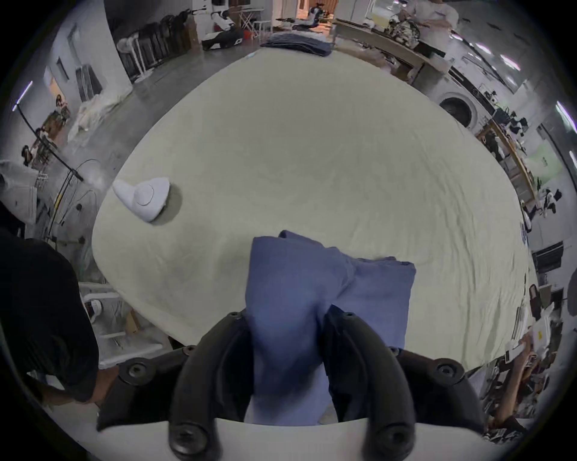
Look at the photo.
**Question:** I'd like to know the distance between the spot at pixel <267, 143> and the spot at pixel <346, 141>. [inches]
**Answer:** 6.3 in or so.

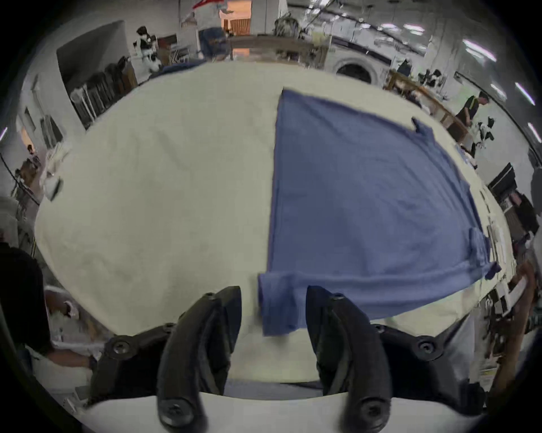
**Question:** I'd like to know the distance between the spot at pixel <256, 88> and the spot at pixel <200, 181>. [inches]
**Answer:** 13.5 in or so.

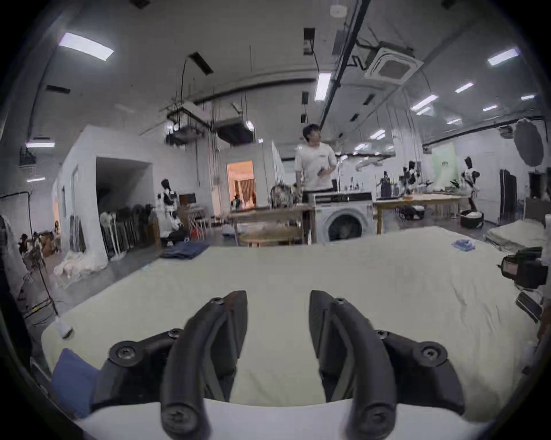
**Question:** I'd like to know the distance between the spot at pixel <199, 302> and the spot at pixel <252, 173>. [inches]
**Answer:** 256.9 in or so.

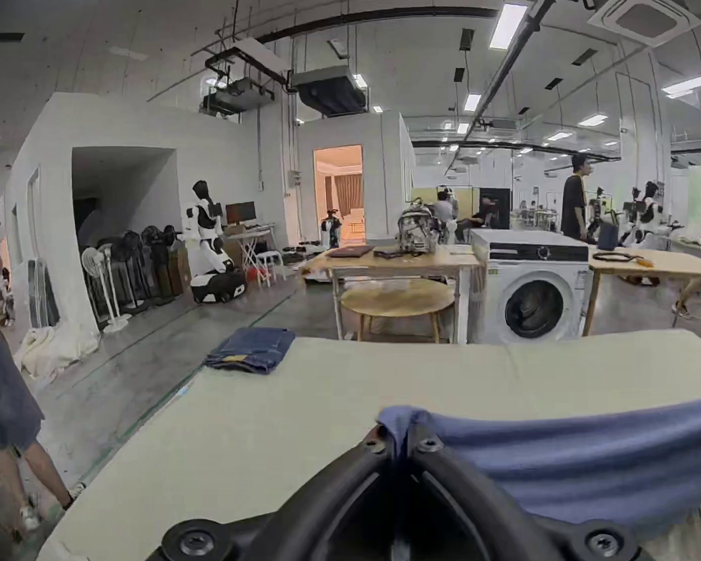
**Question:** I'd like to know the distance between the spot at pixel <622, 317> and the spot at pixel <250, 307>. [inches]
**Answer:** 165.2 in or so.

